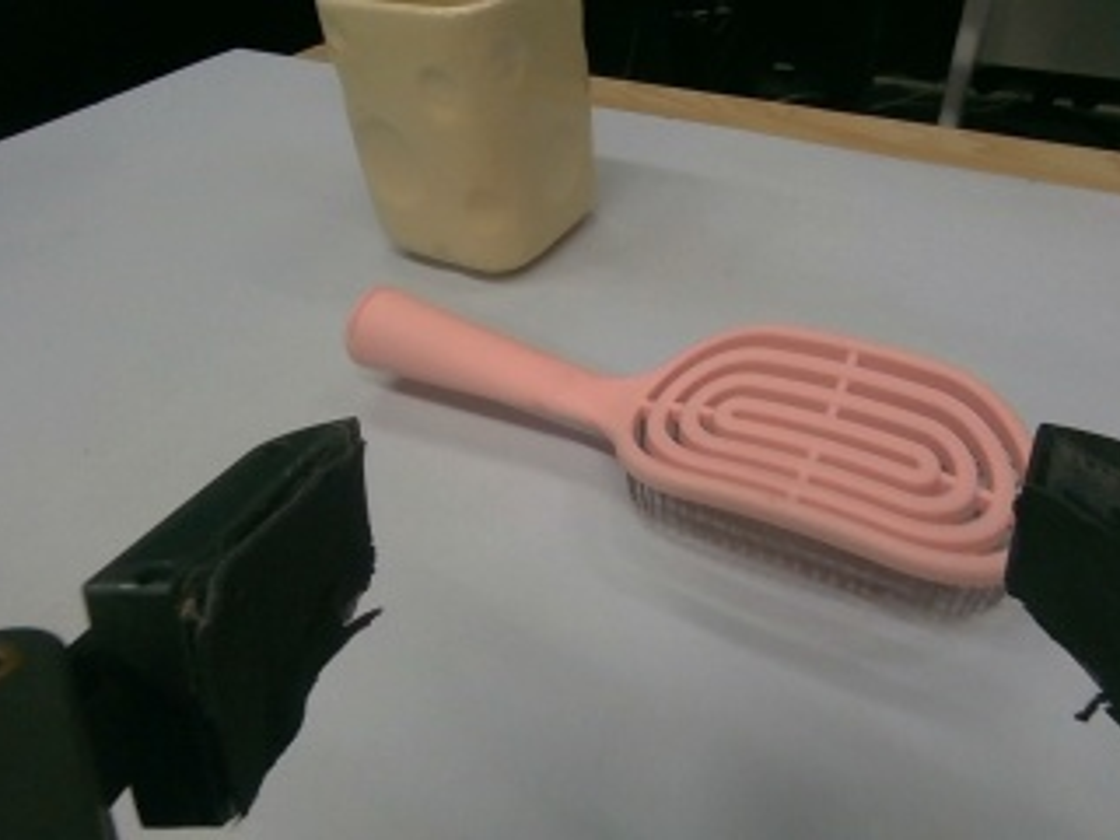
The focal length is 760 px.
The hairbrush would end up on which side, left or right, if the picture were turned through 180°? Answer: Left
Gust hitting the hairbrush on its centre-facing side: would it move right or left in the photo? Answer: Right
